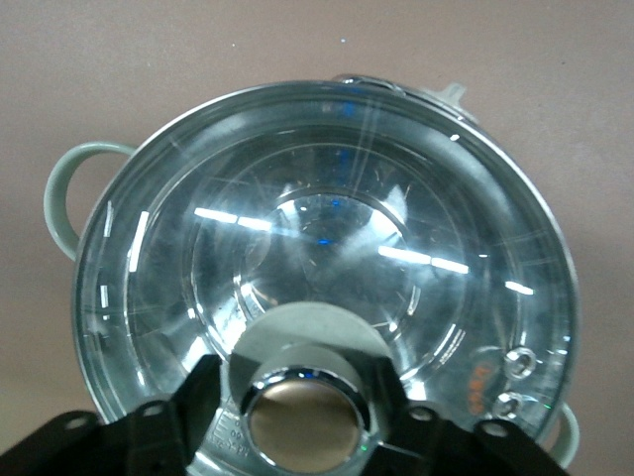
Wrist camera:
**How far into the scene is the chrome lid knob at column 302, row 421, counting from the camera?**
about 130 mm

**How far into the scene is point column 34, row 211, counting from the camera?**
about 326 mm

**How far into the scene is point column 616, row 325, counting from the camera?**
about 305 mm

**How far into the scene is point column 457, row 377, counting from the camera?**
about 213 mm

